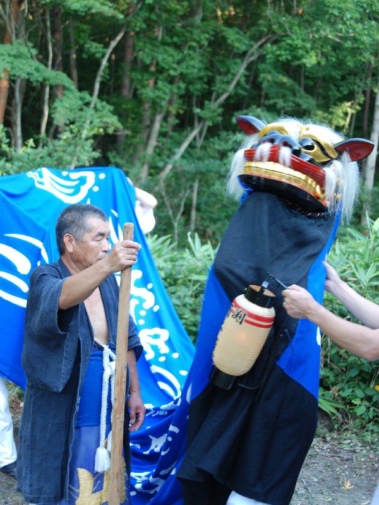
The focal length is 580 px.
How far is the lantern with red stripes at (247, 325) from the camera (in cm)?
216.6
